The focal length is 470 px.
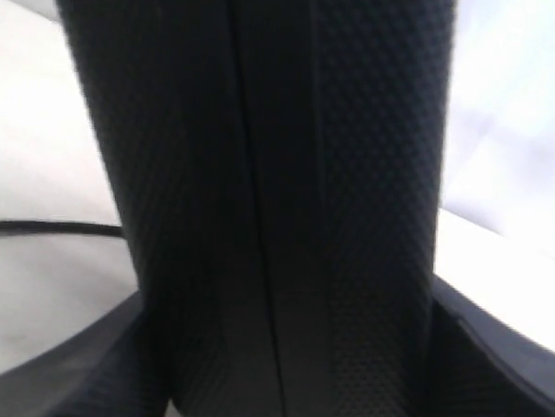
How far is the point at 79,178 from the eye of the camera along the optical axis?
32.6 cm

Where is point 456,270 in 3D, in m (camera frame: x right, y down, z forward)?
(0.169, 0.058, 0.445)

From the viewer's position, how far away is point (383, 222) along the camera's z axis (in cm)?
7.6

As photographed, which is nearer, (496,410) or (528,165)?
(496,410)

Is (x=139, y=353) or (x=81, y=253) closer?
(x=139, y=353)

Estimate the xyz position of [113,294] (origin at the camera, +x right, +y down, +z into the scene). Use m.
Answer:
(-0.089, 0.046, 0.256)

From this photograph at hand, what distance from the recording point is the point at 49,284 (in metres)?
0.244

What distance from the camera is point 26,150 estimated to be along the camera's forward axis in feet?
1.075

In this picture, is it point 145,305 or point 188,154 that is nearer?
point 188,154

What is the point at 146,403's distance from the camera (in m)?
0.095

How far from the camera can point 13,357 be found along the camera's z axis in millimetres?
204

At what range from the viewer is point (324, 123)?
0.221ft

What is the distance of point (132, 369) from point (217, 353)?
15mm

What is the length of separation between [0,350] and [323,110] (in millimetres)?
202

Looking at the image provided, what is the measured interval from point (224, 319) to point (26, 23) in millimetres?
557

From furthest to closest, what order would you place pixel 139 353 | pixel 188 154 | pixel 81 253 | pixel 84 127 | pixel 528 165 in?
pixel 528 165
pixel 84 127
pixel 81 253
pixel 139 353
pixel 188 154

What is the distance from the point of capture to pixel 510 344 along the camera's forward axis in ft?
0.266

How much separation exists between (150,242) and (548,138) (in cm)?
51.9

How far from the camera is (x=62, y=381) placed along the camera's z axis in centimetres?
6.8

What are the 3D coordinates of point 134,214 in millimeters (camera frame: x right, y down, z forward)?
(-24, 1, 78)

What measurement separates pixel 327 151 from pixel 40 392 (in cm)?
5.2

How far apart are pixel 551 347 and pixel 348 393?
378mm

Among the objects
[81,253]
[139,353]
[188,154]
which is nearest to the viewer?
[188,154]
